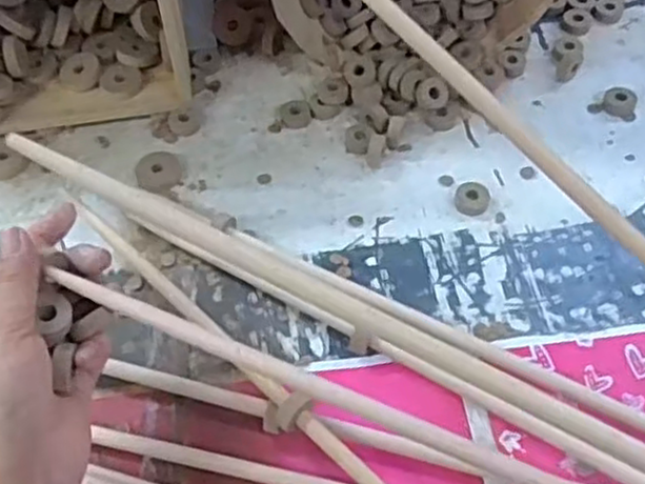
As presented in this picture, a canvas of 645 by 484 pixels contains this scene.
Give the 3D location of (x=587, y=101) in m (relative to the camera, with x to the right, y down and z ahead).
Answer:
(0.216, -0.115, 0.613)

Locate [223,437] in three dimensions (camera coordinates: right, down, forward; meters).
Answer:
(-0.061, 0.120, 0.464)

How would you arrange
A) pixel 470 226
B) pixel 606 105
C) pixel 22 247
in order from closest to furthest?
pixel 22 247 < pixel 470 226 < pixel 606 105

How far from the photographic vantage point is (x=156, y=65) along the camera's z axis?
2.013 feet

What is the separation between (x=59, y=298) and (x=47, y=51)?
1.004 feet

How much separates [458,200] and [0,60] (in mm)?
381

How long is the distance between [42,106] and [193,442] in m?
0.306

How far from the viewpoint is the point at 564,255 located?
0.536 m

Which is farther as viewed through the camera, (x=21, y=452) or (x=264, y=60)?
(x=264, y=60)

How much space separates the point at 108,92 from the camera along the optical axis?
601mm

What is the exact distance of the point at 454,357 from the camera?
484 millimetres

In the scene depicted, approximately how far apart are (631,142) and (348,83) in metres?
0.227

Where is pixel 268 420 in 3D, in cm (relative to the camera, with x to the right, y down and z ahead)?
(-3.2, 10.6, 45.0)

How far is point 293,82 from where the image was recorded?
2.091 feet

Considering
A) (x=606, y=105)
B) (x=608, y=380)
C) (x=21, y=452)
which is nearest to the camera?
(x=21, y=452)

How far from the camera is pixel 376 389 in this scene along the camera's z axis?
19.37 inches

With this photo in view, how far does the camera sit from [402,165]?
586mm

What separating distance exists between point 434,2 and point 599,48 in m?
0.149

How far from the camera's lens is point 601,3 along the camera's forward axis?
0.672m

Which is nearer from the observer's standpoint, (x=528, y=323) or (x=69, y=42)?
(x=528, y=323)

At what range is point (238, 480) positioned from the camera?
0.450 metres

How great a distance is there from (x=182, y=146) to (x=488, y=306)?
271 millimetres
